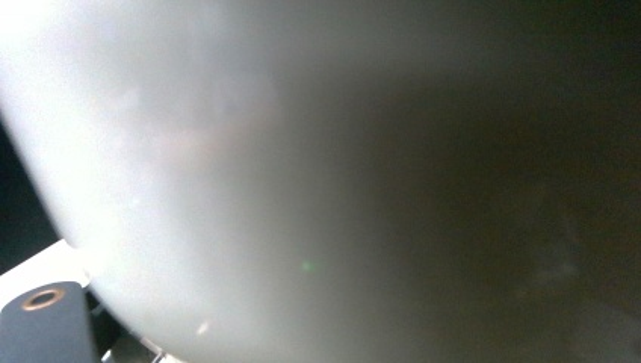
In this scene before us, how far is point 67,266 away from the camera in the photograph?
423 millimetres

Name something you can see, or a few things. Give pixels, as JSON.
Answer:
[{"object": "white container", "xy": [229, 168]}]
